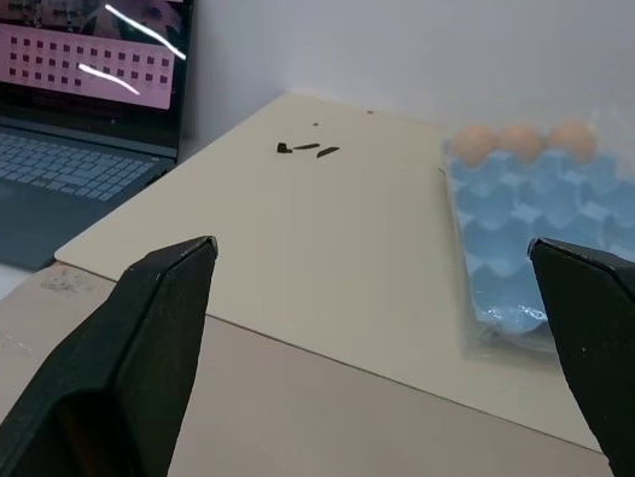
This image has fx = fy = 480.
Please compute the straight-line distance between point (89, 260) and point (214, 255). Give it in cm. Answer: roughly 25.5 centimeters
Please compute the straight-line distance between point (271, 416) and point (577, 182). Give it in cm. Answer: roughly 29.4 centimeters
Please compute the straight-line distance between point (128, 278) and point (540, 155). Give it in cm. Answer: roughly 41.1 centimeters
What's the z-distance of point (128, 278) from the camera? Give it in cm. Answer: roughly 7.7 centimeters
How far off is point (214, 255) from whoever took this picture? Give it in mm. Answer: roughly 103 millimeters
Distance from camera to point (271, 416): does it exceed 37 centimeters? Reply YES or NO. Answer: NO
